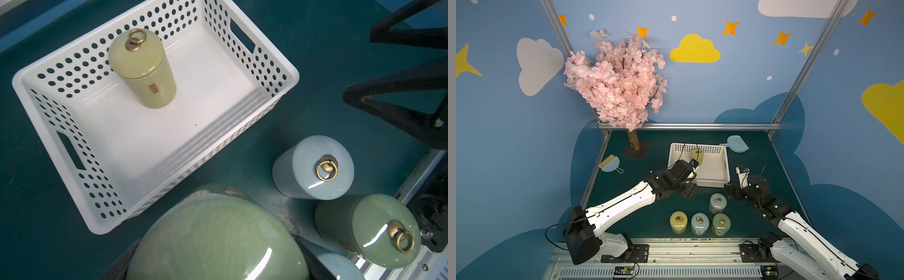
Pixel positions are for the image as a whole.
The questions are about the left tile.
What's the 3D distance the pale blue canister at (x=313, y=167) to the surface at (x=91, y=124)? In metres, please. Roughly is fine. 0.37 m
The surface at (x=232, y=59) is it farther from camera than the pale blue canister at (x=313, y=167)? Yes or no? yes
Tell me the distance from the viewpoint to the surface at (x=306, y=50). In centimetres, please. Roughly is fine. 34 cm
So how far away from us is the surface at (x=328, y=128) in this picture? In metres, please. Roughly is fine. 0.30 m
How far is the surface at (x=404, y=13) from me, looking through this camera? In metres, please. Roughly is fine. 0.15 m
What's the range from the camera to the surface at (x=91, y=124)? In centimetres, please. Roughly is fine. 29 cm
